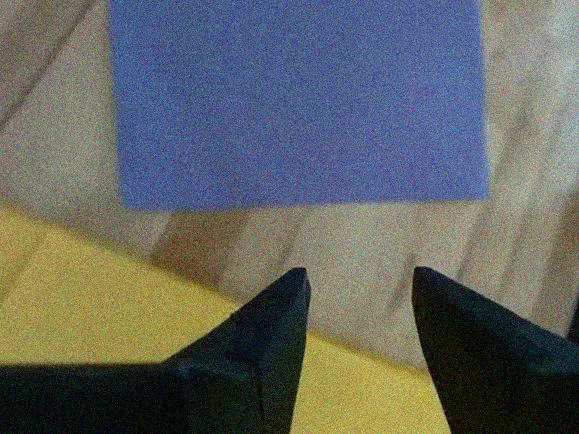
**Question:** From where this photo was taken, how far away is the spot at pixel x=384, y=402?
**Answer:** Approx. 0.219 m.

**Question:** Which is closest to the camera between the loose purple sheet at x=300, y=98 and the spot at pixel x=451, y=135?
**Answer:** The loose purple sheet at x=300, y=98.

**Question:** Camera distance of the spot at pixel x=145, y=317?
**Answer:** Approx. 0.170 m.

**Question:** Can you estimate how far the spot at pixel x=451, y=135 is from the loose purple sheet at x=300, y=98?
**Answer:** Approx. 0.109 m.

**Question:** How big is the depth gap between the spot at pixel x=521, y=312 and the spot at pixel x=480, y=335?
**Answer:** Approx. 0.212 m.

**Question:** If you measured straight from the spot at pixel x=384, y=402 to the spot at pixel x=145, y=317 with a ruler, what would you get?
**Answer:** Approx. 0.140 m.

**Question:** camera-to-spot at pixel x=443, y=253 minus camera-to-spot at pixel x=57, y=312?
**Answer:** Approx. 0.089 m.

